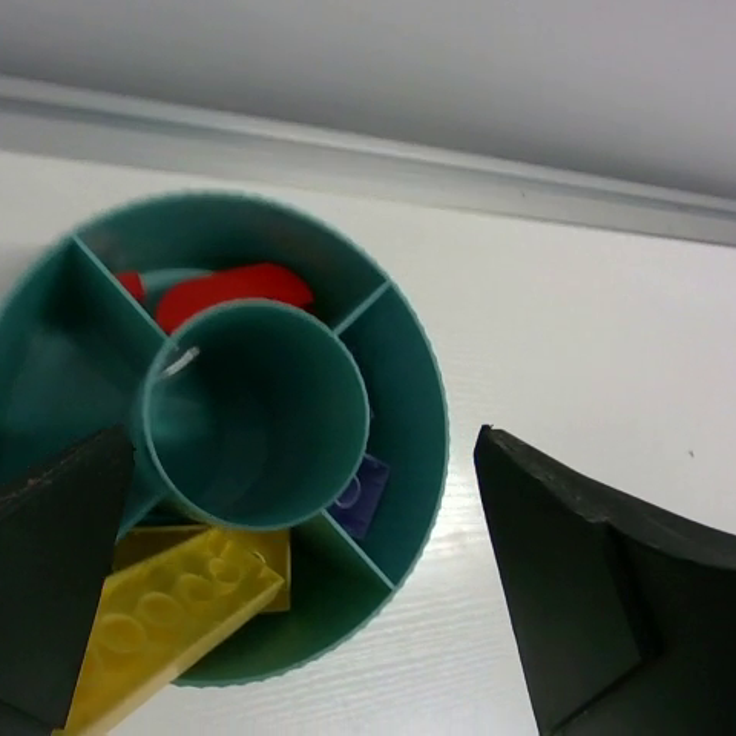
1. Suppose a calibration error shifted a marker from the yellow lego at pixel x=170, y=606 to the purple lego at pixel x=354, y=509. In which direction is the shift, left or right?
right
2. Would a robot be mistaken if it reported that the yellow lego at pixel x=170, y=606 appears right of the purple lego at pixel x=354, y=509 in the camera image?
yes
